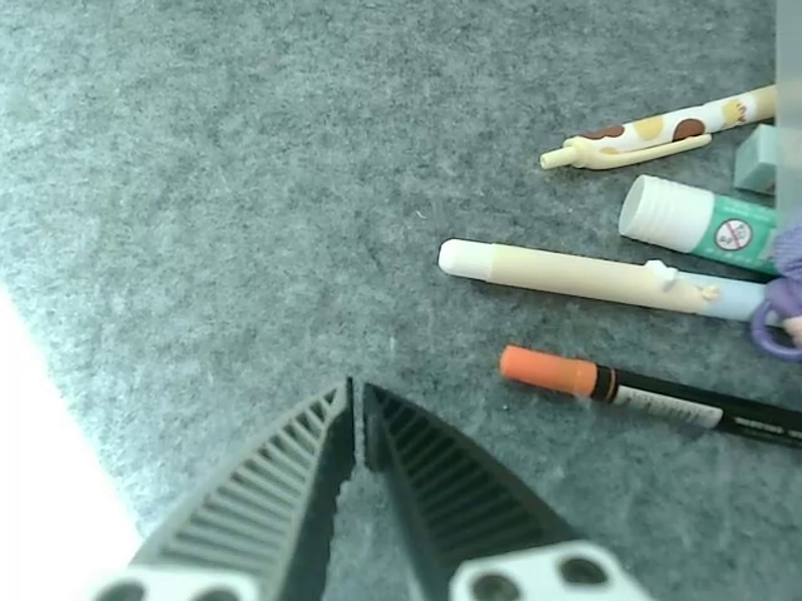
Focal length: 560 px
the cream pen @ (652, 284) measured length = 9.7 cm
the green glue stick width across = 1.9 cm
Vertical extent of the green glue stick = 1.9 cm
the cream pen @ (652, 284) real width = 1.1 cm
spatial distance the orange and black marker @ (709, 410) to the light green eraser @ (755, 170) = 8.4 cm
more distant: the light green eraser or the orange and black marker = The light green eraser
